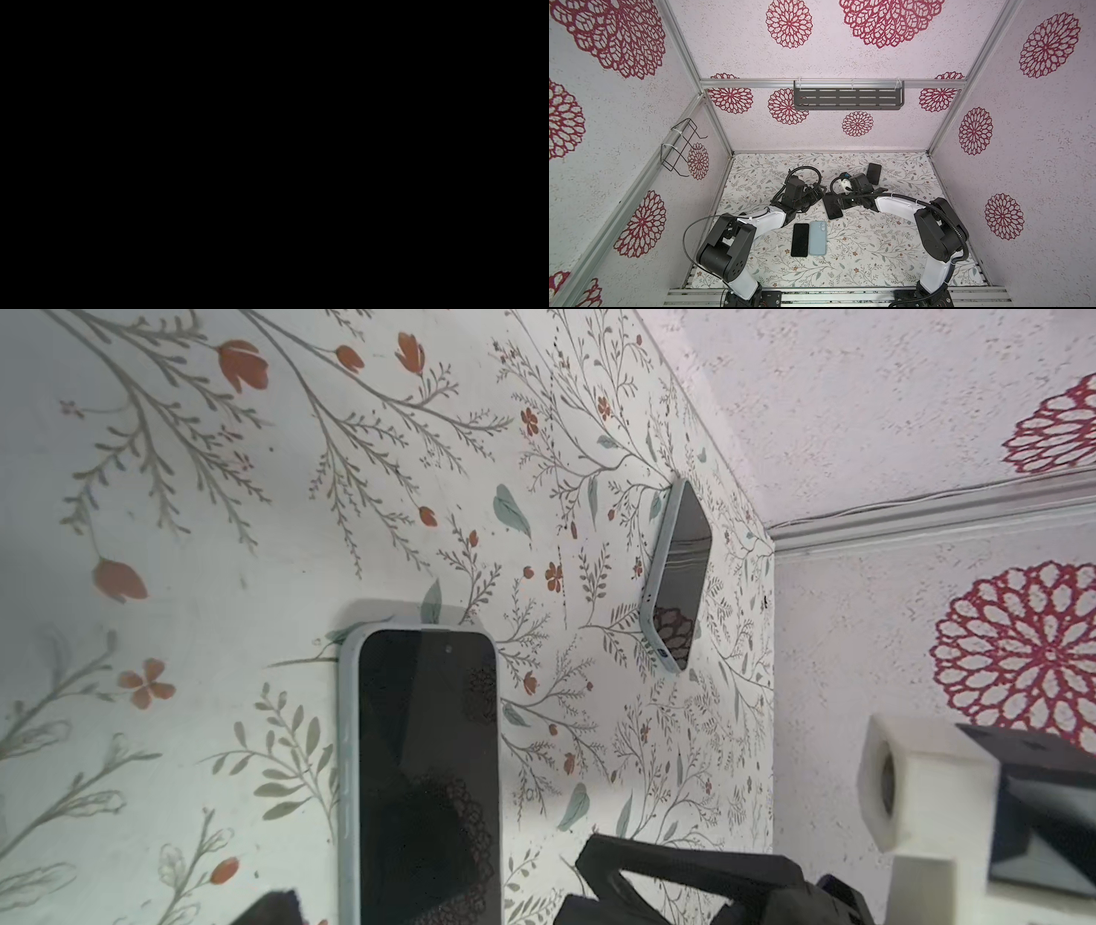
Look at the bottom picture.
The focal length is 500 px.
(1) left shift needed to align gripper with the phone case at 347,810?
[1] No [2] Yes
Solution: 2
(2) How far is it, along the gripper's heading, from the fingertips to the phone case at 347,810?
[1] 2.9 inches [2] 5.4 inches
Solution: 1
